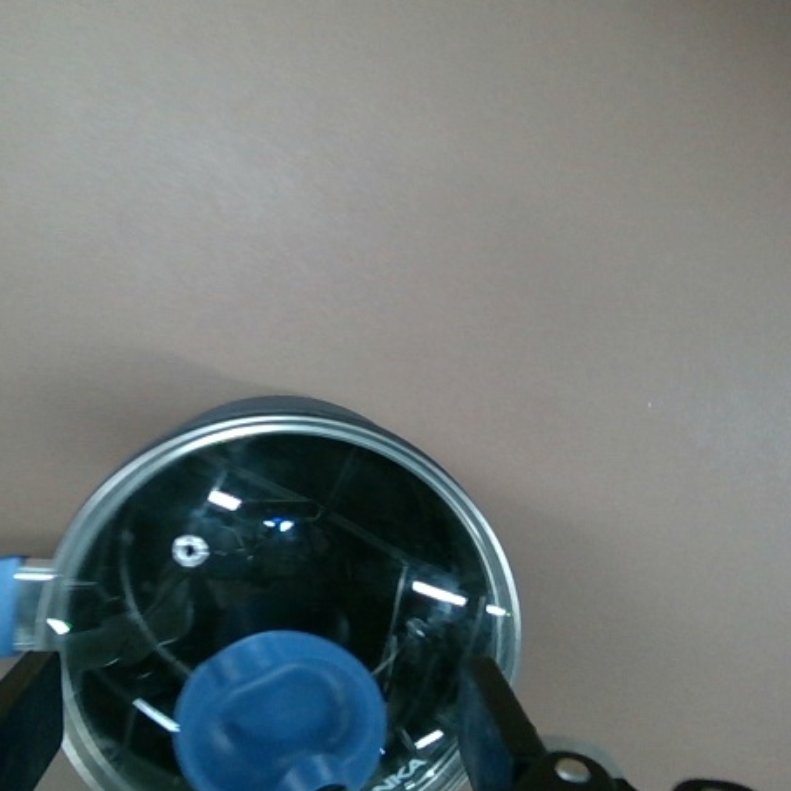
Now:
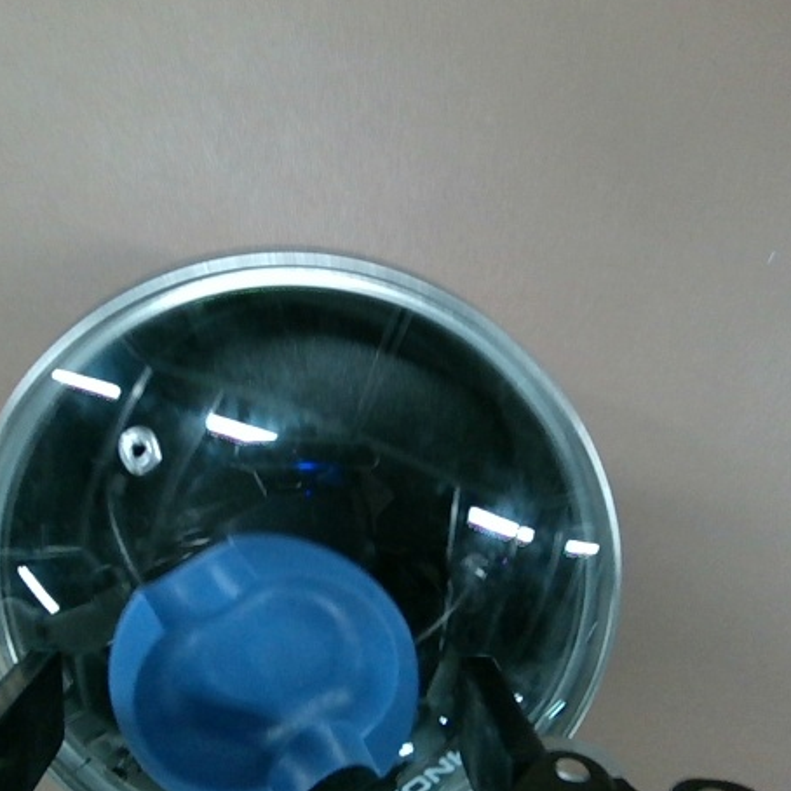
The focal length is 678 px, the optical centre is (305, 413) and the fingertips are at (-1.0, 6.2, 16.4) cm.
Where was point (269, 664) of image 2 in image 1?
[283, 715]
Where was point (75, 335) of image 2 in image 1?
[140, 462]
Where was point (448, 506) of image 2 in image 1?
[397, 580]
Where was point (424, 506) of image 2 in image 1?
[379, 579]
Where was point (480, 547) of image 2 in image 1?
[419, 614]
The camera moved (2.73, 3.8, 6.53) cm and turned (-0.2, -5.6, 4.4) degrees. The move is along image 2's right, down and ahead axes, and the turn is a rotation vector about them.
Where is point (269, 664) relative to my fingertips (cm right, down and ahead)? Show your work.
Match in image 1: (283, 715)
Lens distortion: small
Without the rotation = (283, 715) rotated by (0.2, 5.6, -4.4) degrees = (372, 711)
Shift in x = 372 - 269 = 103 px
Pixels from centre = 372 - 305 = 67 px
Depth = (focal length · move right - pixels from centre · move ahead) / shift = (678 · 2.73 - 67 · 6.53) / 103 = (1850.94 - 437.51) / 103 = 1413.43 / 103 = 13.7 cm
Right of the camera = (x - centre x) · depth / focal length = (269 - 305) · 13.7 / 678 = -0.7 cm
Down from the camera = (y - centre y) · depth / focal length = (664 - 413) · 13.7 / 678 = 5.1 cm
Offset = (right, down, depth) - fingertips = (-0.7, 5.1, 13.7) - (-1.0, 6.2, 16.4) = (0.3, -1.1, -2.7) cm
Between the fingers? maybe
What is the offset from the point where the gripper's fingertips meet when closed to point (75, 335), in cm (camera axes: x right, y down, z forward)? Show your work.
Match in image 1: (140, 462)
Lens distortion: small
Without the rotation = (140, 462) rotated by (0.2, 5.6, -4.4) degrees = (213, 469)
Shift in x = 213 - 75 = 138 px
Pixels from centre = 213 - 305 = -92 px
Depth = (focal length · move right - pixels from centre · move ahead) / shift = (678 · 2.73 - (-92) · 6.53) / 138 = (1850.94 - (-600.76)) / 138 = 2451.7 / 138 = 17.8 cm
Right of the camera = (x - centre x) · depth / focal length = (75 - 305) · 17.8 / 678 = -6.0 cm
Down from the camera = (y - centre y) · depth / focal length = (335 - 413) · 17.8 / 678 = -2.0 cm
Offset = (right, down, depth) - fingertips = (-6.0, -2.0, 17.8) - (-1.0, 6.2, 16.4) = (-5.0, -8.2, 1.4) cm
Between the fingers? no
